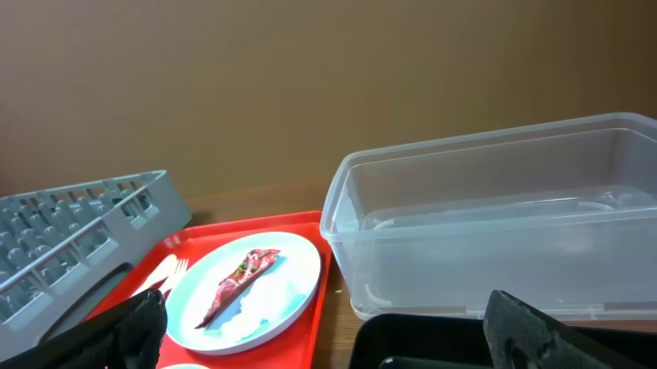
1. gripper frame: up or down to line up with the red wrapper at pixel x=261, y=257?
Shift down.
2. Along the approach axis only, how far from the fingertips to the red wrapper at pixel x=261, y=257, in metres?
Looks like 0.28 m.
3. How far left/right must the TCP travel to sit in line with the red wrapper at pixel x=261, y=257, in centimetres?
Maybe 8 cm to the left.
